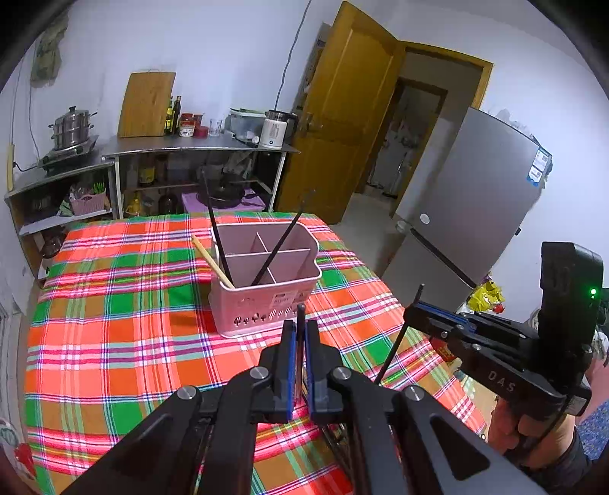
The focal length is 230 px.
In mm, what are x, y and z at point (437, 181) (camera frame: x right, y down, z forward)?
(699, -439, 1007)

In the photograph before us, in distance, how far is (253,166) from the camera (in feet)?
5.601

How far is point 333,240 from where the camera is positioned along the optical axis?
63.2cm

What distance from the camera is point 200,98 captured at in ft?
3.794

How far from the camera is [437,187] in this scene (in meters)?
1.012

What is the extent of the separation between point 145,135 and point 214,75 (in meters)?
0.606

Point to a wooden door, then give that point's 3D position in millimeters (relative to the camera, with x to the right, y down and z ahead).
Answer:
[342,126], at (317, -1090, 1567)

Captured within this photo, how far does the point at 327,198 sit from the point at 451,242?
1256 millimetres

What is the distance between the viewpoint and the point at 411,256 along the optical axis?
1.210 m

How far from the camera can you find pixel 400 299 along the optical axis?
1.324 metres

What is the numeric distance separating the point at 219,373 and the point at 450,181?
1.226m

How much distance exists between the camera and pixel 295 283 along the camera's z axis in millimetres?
319

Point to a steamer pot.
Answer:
(72,127)

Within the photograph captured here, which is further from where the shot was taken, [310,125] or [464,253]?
[310,125]

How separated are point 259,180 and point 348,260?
4.512ft

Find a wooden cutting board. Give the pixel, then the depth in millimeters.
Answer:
[146, 104], 939 millimeters

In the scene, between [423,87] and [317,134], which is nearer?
[317,134]

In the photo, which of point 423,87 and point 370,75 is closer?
point 370,75

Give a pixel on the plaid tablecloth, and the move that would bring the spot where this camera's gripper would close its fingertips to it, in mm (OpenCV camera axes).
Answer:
(113, 324), offset (-295, 56, 141)

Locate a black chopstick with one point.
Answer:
(301, 310)

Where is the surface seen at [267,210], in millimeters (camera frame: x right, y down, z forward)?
(-253, -405, 1650)

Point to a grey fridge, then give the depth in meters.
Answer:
[468,205], 0.898 meters

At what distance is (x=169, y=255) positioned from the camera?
41.6 cm
